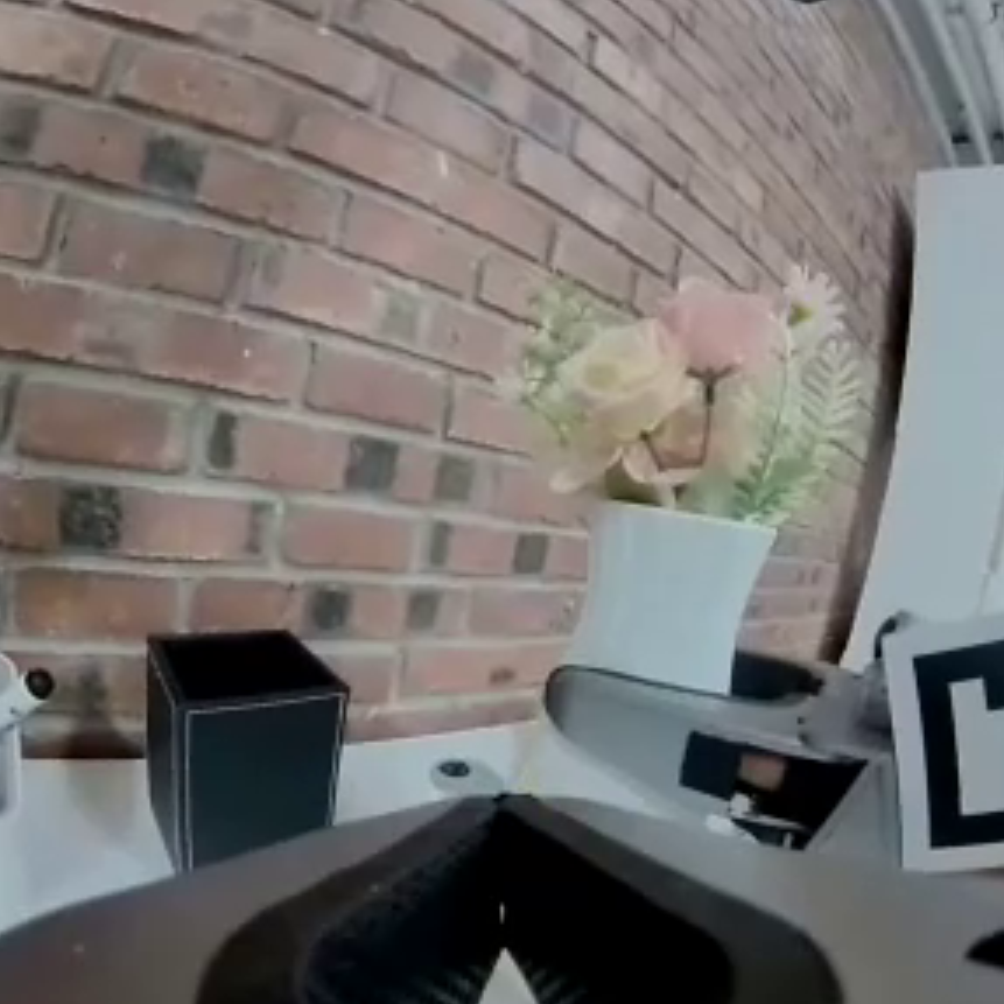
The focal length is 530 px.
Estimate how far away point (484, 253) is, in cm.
41.6
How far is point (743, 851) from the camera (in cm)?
8.0
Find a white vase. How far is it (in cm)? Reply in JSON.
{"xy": [673, 575], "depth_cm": 17.9}
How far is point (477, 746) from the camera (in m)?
0.45
